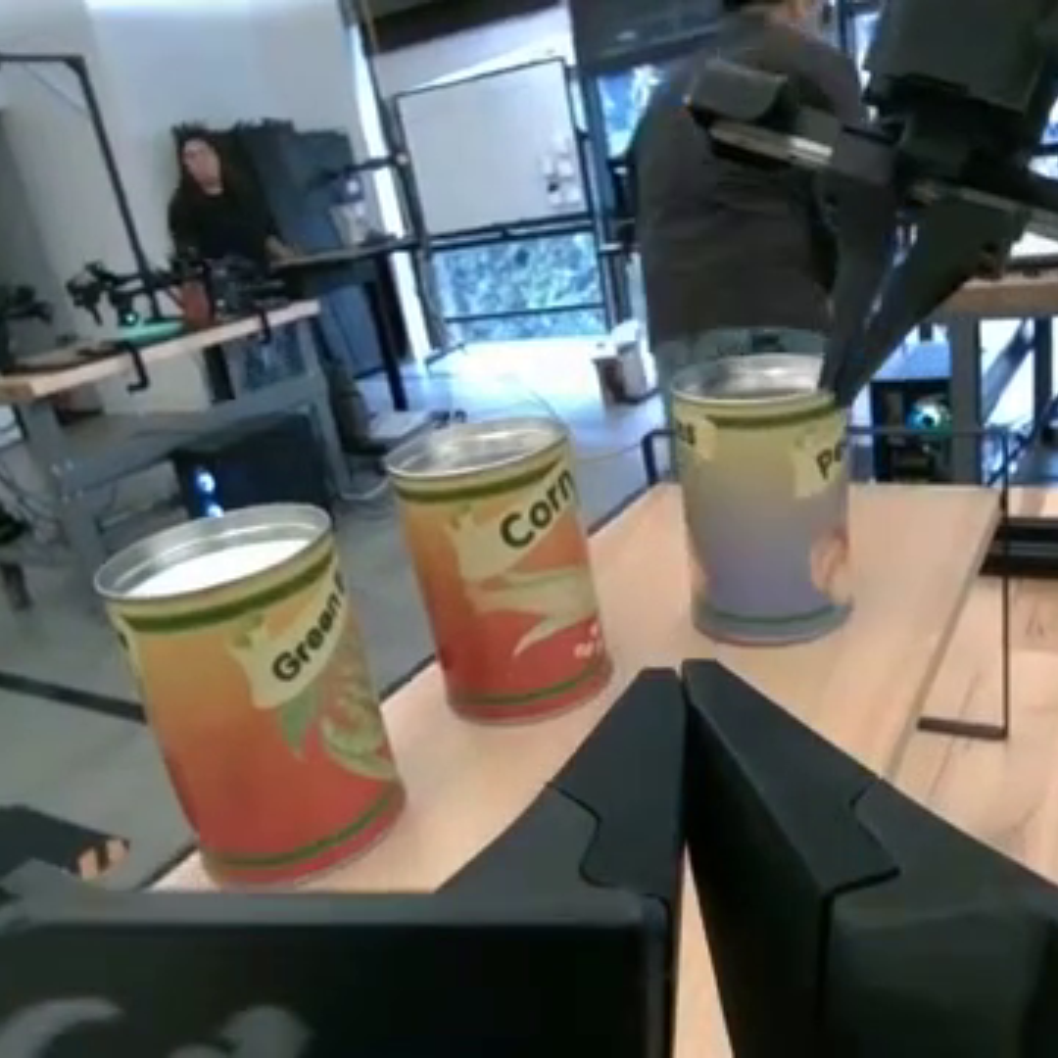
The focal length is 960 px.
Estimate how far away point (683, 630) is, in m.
0.391
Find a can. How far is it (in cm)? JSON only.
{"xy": [227, 592], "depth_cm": 25.3}
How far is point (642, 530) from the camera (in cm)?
50.7
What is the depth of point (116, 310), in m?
3.332
